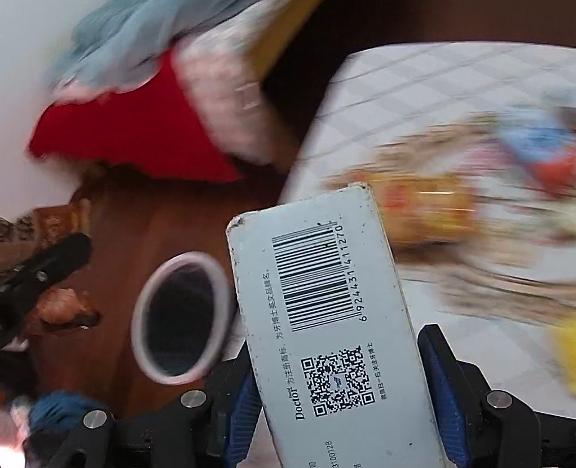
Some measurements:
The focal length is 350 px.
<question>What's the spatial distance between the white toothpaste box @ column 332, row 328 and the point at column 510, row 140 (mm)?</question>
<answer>249 millimeters</answer>
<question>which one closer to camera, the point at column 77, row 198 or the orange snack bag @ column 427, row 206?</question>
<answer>the orange snack bag @ column 427, row 206</answer>
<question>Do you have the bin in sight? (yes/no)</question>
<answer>yes</answer>
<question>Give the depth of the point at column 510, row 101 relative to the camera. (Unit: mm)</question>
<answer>291 millimeters</answer>
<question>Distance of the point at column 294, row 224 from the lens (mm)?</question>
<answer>111 millimeters</answer>
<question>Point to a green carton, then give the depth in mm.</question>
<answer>I'd need a view that shows the green carton, and this one doesn't.</answer>
